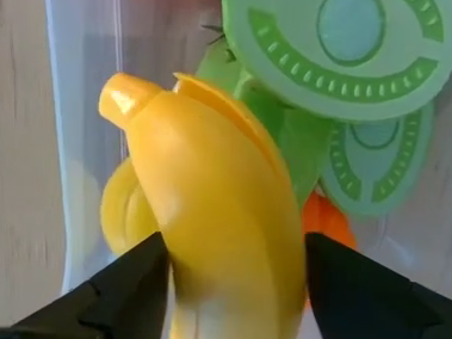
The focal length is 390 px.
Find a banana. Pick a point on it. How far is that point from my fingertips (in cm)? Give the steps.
Where the fingertips would meet: at (245, 252), depth ≈ 11.0 cm
Banana: at (204, 155), depth ≈ 8.5 cm
Forward = object depth - fingertip depth = 8.5 - 11.0 = -2.5 cm
Right of the fingertips ≈ -1.1 cm
Down from the fingertips ≈ -2.5 cm
Straight-line distance = √(forward² + right² + down²) = √((-2.5)² + (-1.1)² + (-2.5)²) = 3.7 cm
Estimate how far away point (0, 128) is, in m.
0.171
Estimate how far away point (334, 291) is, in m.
0.088
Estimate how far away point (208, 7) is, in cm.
15.9
